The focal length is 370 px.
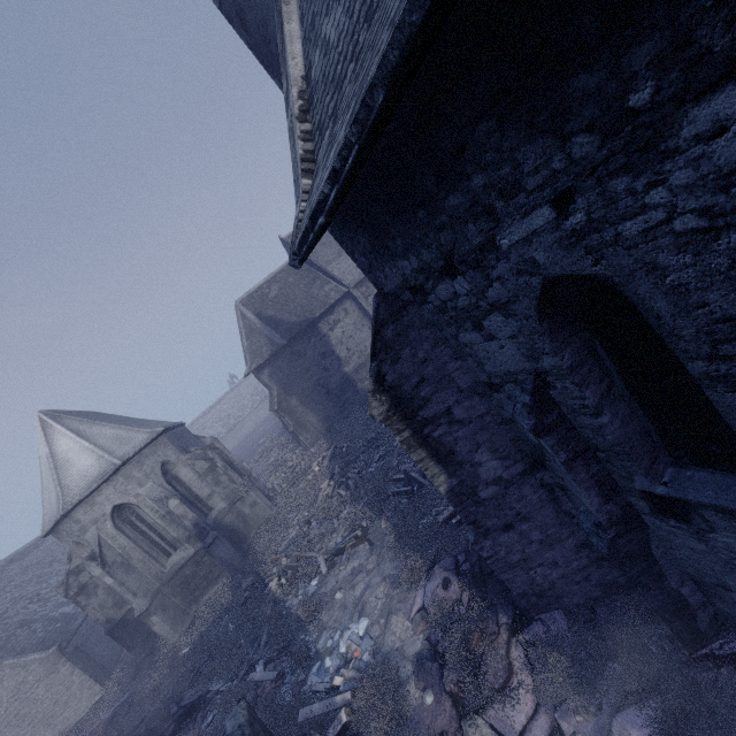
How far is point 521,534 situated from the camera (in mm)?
5590

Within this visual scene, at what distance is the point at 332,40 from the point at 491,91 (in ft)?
6.78

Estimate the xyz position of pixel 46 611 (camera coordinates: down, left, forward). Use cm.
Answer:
(1429, 1889, 2162)

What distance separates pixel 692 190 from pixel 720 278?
22.1 inches

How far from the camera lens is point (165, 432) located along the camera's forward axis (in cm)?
1992

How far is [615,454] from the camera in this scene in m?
3.85

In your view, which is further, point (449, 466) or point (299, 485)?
point (299, 485)

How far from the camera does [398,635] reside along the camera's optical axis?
825 centimetres

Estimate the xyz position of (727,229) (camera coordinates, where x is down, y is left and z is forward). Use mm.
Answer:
(-734, -1903, 1948)

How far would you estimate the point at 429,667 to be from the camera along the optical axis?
7035 mm

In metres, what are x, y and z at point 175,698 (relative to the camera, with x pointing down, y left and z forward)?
(10.63, 6.19, 11.83)

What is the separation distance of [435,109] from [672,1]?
1.38 metres

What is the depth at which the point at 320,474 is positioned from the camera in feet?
65.4

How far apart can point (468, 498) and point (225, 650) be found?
38.8ft

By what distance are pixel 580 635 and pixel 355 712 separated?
460 centimetres

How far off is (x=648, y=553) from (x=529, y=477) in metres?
1.49

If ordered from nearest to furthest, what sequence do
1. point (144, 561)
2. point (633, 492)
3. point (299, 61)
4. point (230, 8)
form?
point (633, 492)
point (299, 61)
point (230, 8)
point (144, 561)

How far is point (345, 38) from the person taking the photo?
3.15 m

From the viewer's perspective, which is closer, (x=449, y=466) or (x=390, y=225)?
(x=390, y=225)

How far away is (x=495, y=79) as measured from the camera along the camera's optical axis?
7.32ft

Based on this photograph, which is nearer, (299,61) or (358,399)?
(299,61)

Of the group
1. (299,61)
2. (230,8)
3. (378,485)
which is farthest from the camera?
(378,485)

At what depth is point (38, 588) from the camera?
80.1ft
